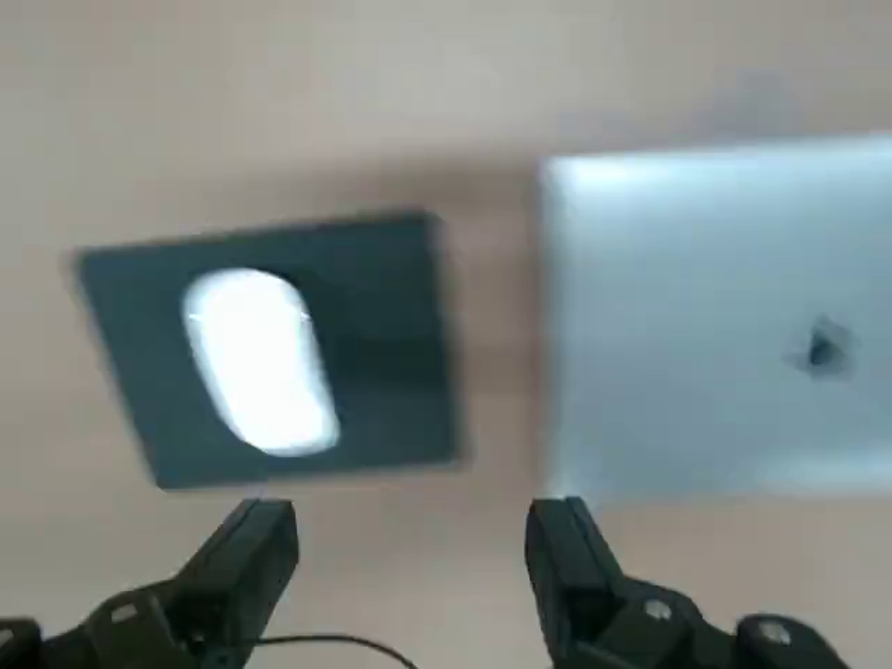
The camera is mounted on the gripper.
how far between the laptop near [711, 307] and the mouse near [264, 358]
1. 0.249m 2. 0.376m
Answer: 1
